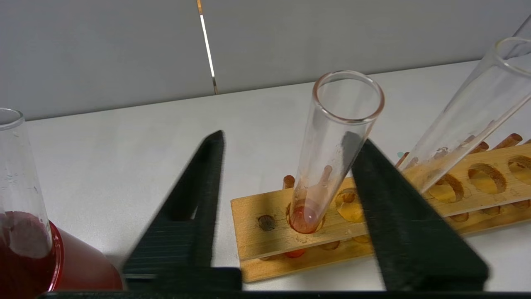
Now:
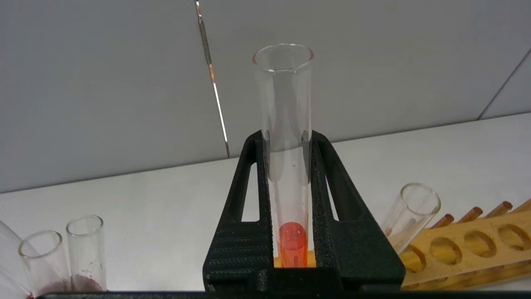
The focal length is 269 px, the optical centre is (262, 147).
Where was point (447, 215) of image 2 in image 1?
[482, 142]
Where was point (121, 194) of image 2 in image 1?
[89, 133]
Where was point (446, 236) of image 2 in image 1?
[486, 162]
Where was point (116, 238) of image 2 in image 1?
[83, 180]
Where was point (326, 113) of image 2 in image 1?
[332, 38]
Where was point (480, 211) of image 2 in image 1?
[519, 138]
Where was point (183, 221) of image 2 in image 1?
[162, 162]
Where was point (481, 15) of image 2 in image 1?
out of view
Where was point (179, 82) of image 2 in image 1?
out of view
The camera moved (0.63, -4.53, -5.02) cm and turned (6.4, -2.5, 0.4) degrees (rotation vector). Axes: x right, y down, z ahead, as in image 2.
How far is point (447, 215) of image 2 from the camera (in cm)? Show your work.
Same point in image 1: (482, 142)
Lens distortion: small
Corrected for the turn = (482, 142) rotated by (-6.4, 2.5, -0.4) degrees = (503, 171)
Shift in x = 503 - 447 = 56 px
Pixels from centre = 503 - 262 = 241 px
Depth = (focal length × move right - pixels from centre × move ahead) / shift = (269 × 0.63 - 241 × (-5.02)) / 56 = (169.47 - (-1209.82)) / 56 = 1379.29 / 56 = 24.6 cm
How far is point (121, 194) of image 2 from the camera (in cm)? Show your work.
Same point in image 1: (89, 133)
Lens distortion: small
Corrected for the turn = (89, 133) rotated by (-6.4, 2.5, -0.4) degrees = (105, 164)
Shift in y = 164 - 194 = -30 px
Pixels from centre = 164 - 147 = 17 px
Depth = (focal length × move down - pixels from centre × move ahead) / shift = (269 × (-4.53) - 17 × (-5.02)) / (-30) = (-1218.57 - (-85.34)) / (-30) = -1133.23 / (-30) = 37.8 cm
